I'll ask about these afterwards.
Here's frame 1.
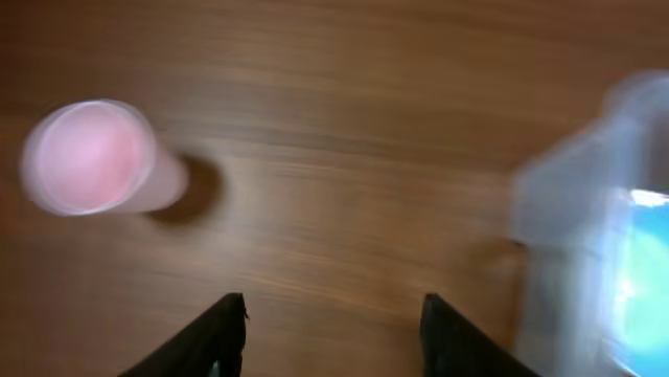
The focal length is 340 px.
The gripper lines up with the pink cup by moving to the left.
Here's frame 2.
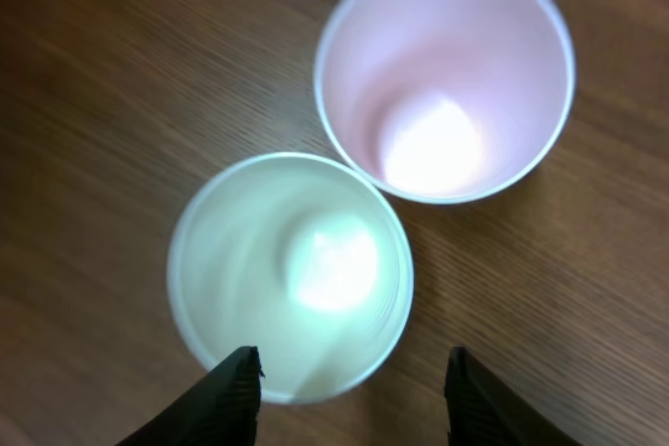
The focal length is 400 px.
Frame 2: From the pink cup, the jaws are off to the left as seen in the photo.
